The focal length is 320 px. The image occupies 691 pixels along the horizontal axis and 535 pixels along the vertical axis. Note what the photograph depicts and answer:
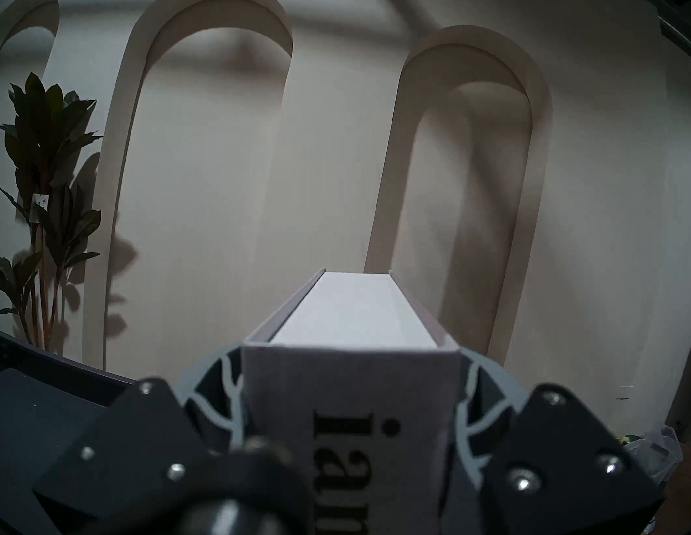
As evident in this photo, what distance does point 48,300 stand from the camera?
134.2 centimetres

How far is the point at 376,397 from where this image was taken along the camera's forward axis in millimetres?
76

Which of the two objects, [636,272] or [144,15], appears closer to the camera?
[144,15]

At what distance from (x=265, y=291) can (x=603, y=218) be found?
1.719m

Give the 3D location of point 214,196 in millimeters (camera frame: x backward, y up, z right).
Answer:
(-1536, 344, -650)

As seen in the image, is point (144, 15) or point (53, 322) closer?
point (144, 15)

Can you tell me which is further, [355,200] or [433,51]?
[433,51]

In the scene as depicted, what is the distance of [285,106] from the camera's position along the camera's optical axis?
131.5cm

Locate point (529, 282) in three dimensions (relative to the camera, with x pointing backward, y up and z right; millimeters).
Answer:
(-1481, -81, 895)

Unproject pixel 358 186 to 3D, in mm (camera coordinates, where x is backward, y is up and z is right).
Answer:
(-1383, 355, 58)

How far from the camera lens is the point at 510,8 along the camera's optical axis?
129.7cm

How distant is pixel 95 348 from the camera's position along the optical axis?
1.525 meters

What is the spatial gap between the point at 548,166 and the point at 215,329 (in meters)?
1.849

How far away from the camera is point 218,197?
5.045 feet

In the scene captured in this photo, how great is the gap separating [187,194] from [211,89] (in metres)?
0.542

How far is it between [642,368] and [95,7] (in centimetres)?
391.6

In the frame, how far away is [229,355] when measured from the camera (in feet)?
0.308

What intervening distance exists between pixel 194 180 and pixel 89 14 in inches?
40.69

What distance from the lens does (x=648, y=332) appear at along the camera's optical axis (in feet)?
5.935

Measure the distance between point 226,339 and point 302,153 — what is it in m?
1.011

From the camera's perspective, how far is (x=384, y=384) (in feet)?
0.248
